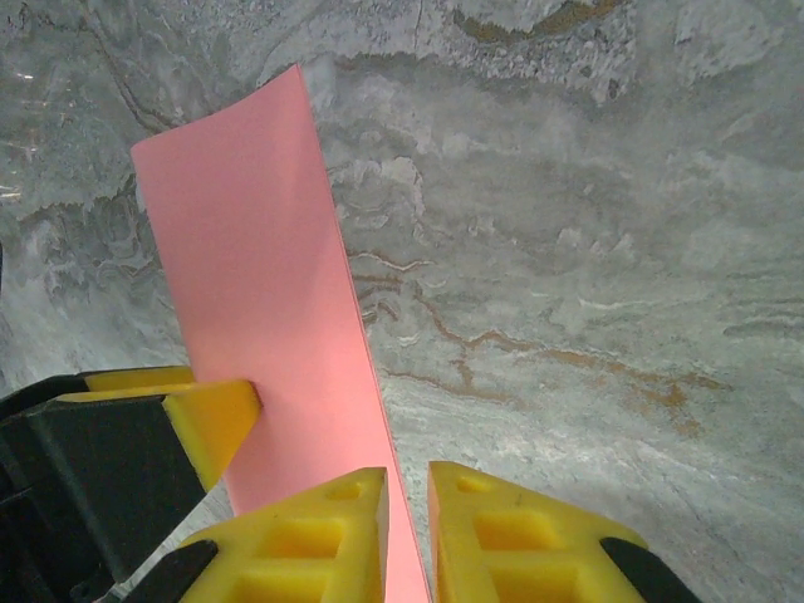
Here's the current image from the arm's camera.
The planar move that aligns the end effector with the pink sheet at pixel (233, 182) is 65 mm to the left and 34 mm up.
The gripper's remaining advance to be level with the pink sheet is 116 mm.
